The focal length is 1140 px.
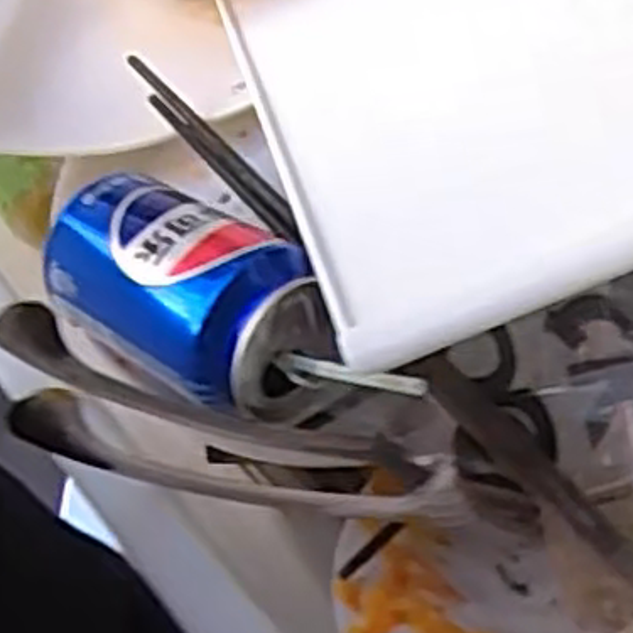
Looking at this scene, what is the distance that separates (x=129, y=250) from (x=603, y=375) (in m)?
0.172

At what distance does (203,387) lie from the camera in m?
0.396

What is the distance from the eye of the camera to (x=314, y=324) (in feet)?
1.326

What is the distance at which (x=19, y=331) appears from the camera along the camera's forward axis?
34.9 cm

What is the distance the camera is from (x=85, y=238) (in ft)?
1.466

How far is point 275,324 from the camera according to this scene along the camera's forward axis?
1.315 ft

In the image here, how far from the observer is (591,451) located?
39.0cm

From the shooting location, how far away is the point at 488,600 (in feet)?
1.554

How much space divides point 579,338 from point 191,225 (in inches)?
5.64

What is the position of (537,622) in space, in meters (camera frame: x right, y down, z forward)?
(0.089, 0.122, 0.468)

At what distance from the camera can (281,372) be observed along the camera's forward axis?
396 millimetres

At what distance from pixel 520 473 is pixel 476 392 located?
0.036 m

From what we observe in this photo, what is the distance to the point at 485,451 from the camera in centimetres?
39.6

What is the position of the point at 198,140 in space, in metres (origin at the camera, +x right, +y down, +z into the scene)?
(-0.050, -0.074, 0.476)

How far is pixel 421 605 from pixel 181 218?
0.178 m

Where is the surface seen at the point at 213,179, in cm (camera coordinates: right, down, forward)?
(-4.5, -6.0, 49.4)
